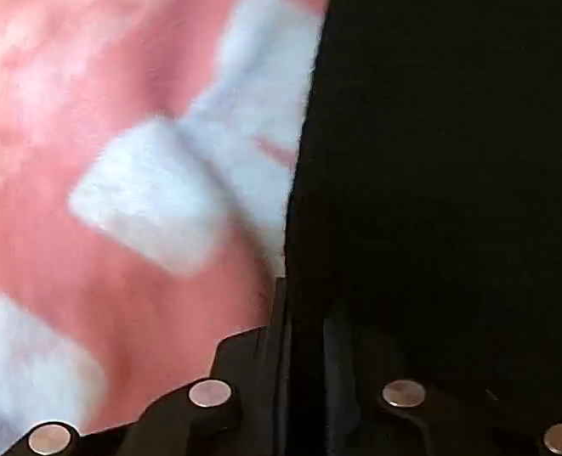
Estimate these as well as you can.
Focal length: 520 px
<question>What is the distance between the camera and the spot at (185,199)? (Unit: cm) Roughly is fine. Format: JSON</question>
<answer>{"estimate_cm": 16}</answer>
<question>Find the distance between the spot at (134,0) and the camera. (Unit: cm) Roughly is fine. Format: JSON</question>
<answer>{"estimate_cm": 17}</answer>
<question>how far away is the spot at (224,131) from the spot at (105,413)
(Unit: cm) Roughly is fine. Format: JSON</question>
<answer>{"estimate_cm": 9}</answer>
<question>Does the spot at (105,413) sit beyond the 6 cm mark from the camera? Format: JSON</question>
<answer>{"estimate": true}</answer>
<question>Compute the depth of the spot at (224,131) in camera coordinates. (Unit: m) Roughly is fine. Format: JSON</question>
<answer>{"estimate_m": 0.17}</answer>
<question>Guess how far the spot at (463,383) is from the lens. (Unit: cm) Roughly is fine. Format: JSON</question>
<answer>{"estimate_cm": 16}</answer>
